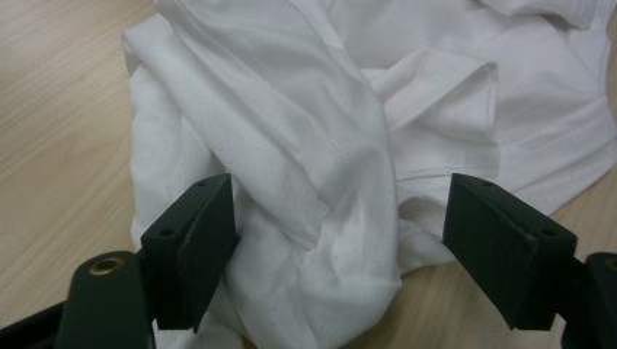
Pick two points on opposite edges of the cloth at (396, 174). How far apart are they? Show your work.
Real size ≈ 17.4 cm
Edges: (133, 174), (603, 174)
Apparent size = 603 - 133 = 470 px
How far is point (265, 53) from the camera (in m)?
0.102
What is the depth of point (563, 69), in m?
0.129
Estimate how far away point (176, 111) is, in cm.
11.7
